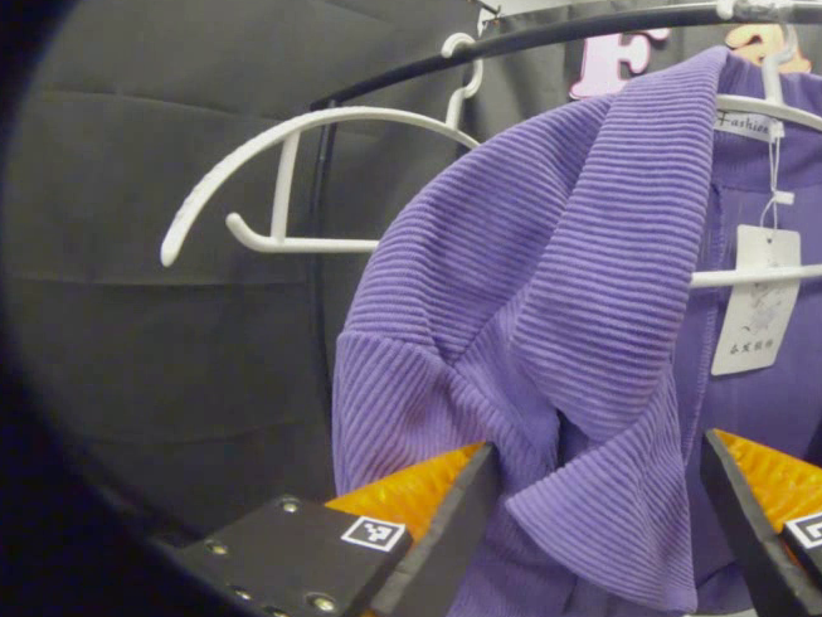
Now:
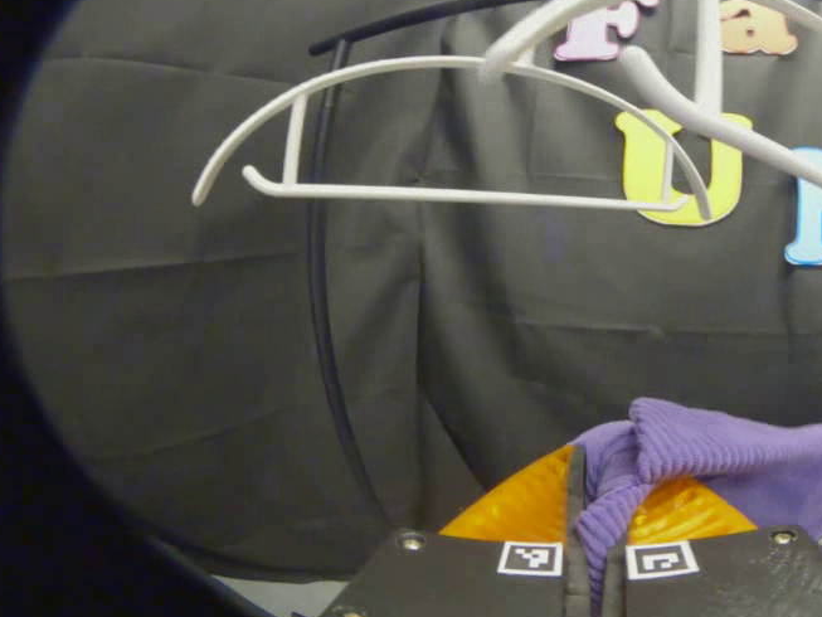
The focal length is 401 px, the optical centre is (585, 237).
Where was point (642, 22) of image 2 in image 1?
[654, 55]
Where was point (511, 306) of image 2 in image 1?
hidden
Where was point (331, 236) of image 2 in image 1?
[361, 261]
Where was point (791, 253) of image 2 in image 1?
hidden
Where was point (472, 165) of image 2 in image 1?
hidden
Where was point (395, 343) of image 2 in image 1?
hidden
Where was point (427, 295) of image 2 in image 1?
hidden
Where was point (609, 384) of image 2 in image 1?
hidden
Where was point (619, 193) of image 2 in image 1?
hidden
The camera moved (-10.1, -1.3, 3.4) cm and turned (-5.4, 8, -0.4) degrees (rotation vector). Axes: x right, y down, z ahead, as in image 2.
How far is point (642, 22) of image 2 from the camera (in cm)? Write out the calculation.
Match in image 1: (654, 55)
Lens distortion: too large to triangulate
Depth ≈ 86.2 cm
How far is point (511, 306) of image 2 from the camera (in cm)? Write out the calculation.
Match in image 1: hidden, so can't triangulate
Depth ≈ 86.1 cm
